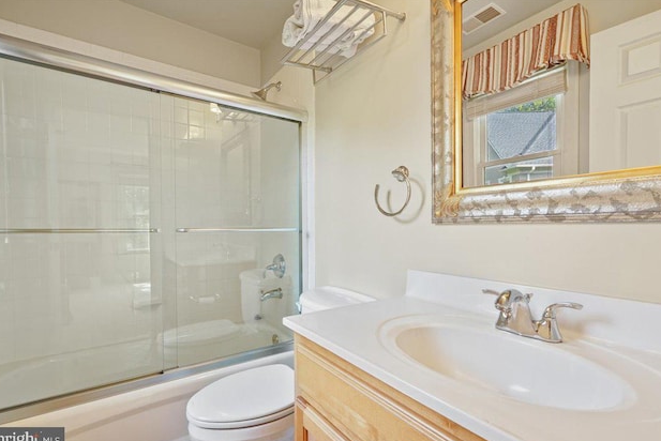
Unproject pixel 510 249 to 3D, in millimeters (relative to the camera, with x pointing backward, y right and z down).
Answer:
(-833, 501, 82)

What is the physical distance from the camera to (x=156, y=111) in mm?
1661

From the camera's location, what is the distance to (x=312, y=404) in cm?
74

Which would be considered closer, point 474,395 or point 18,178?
point 474,395

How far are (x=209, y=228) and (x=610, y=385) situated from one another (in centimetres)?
183

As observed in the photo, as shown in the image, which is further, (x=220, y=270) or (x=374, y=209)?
(x=220, y=270)

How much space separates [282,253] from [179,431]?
3.40 ft

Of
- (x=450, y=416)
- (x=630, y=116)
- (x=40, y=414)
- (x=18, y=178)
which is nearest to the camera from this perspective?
(x=450, y=416)

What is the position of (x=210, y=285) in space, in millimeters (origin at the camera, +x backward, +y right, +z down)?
(-1877, -746, 403)

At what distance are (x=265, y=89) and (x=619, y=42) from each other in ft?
6.38

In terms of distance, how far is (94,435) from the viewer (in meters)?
1.22

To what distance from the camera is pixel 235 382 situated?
1.27 metres

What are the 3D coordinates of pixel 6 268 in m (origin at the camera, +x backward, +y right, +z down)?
(-1.55, -1.65, 0.24)

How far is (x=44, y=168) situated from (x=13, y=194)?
0.19m

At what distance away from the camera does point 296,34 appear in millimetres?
1324

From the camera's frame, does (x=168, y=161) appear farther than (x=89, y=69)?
Yes

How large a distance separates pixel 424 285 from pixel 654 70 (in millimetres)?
755

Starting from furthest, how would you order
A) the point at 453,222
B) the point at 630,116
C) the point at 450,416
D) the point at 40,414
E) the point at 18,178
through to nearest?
the point at 18,178 → the point at 40,414 → the point at 453,222 → the point at 630,116 → the point at 450,416

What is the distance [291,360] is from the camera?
1763 millimetres

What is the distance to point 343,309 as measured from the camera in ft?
2.94

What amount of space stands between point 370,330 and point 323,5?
49.7 inches

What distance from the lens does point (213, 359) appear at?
1618 millimetres

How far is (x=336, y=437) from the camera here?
64 centimetres
